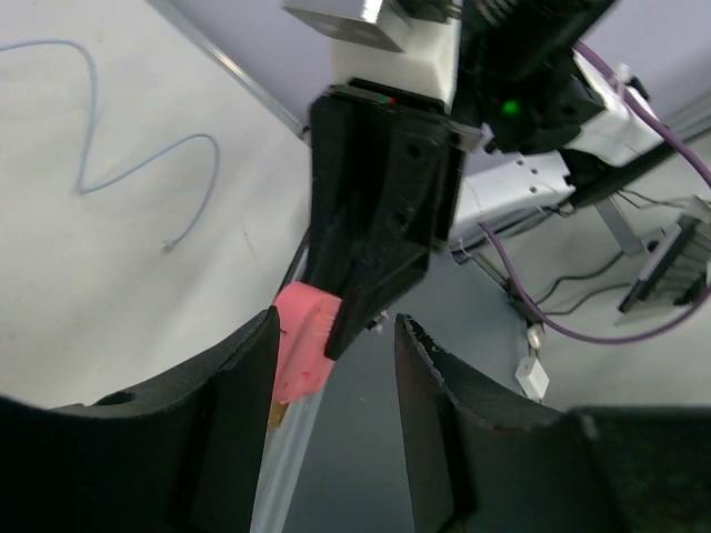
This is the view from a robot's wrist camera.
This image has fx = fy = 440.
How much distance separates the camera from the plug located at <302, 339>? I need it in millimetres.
Around 190 mm.
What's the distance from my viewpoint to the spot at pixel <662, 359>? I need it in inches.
Approximately 40.8 in.
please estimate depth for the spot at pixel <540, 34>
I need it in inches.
Its depth is about 8.2 in.
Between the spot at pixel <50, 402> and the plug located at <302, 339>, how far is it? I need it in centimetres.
Roughly 26.3 cm in a straight line.
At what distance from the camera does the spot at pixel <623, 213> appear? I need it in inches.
29.4 in from the camera.
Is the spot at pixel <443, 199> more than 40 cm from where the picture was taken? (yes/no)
no
